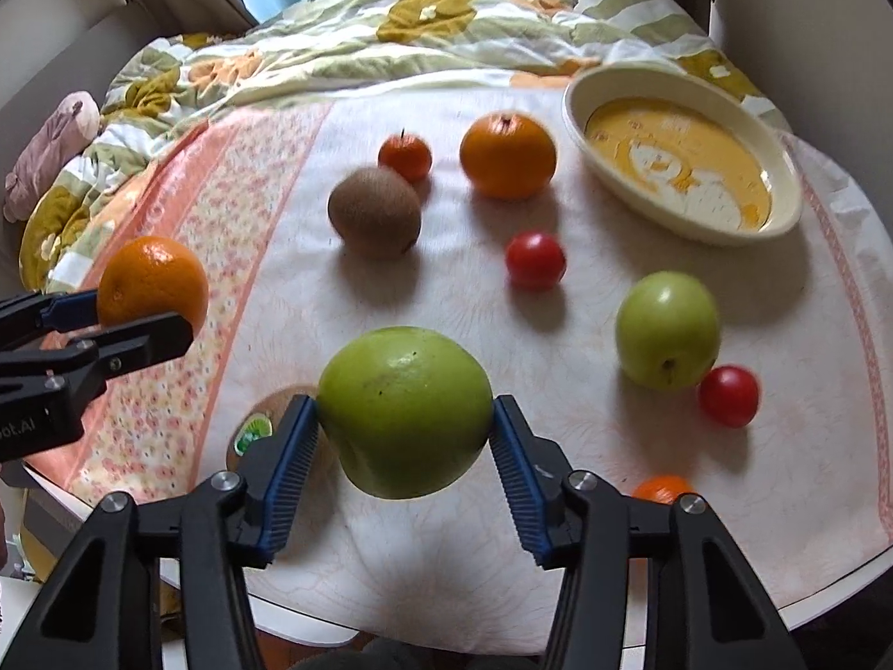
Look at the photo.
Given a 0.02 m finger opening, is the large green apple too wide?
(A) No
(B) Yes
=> B
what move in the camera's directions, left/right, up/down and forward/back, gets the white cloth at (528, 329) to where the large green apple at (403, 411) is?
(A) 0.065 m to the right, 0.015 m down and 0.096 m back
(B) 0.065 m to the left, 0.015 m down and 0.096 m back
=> B
